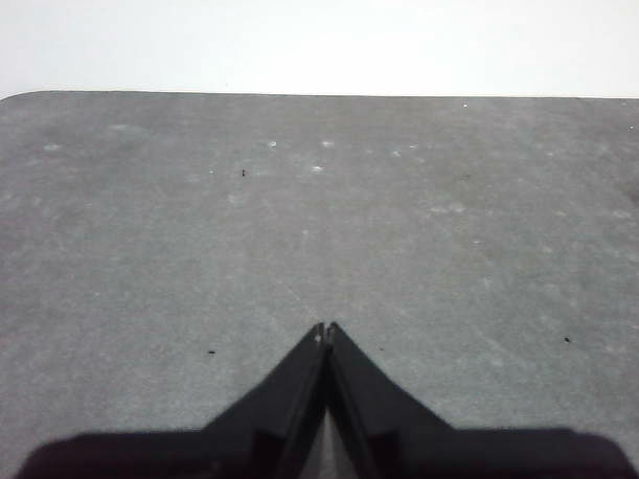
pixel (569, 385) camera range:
26.8 centimetres
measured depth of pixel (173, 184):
45.9 centimetres
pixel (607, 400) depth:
26.1 centimetres
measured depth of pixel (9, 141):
53.2 centimetres
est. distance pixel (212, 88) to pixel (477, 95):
40.6 centimetres
